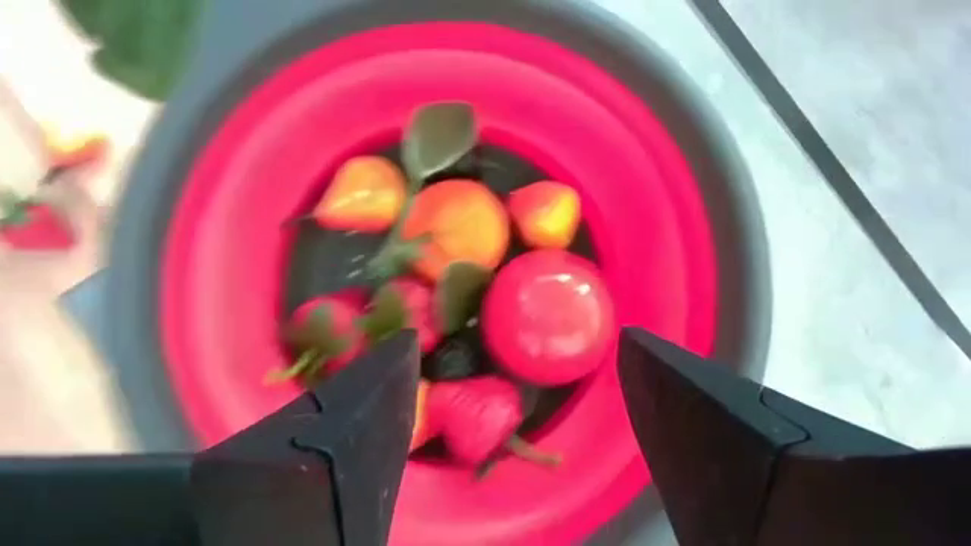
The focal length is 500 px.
### Is the gripper's aim off the small orange fruit @ <361, 202> by no more than 40 millimetres? Answer yes or no.
no

### Determine if the end effector, advanced 54 millimetres along its pointing direction, would still be short of the small orange fruit @ <361, 202>. Answer yes or no.
yes

### What planar move lines the claw up with the red bowl @ <562, 114>, no forward motion in mm?
20 millimetres right; 45 millimetres up

### Before grasping the red strawberry @ <474, 404>, what lateral and vertical alignment move is needed in mm?
14 millimetres left; 57 millimetres down

### How far forward, along the gripper's axis, is the red strawberry @ <474, 404> from the tips of the jaws in mm?
61 millimetres

### how far forward along the tool axis is the red bowl @ <562, 114> relative to the finger tips
I need it in mm.
109 millimetres

